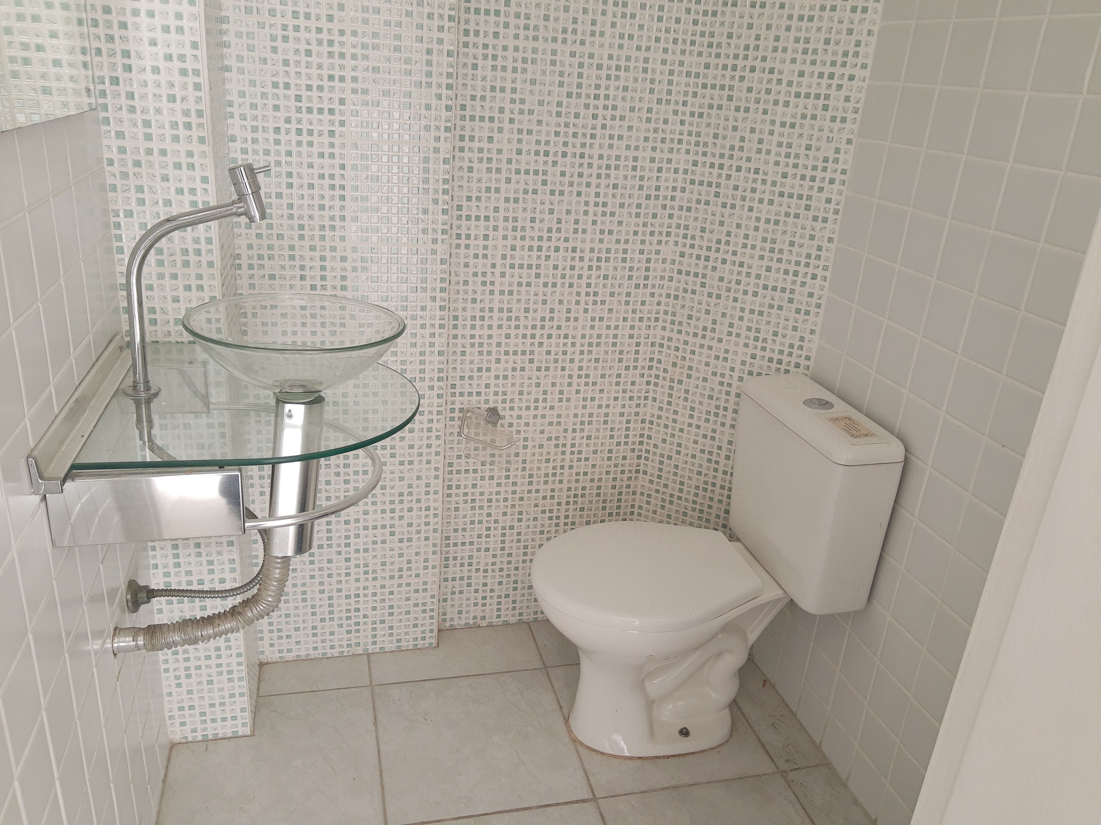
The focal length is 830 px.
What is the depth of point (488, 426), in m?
1.87
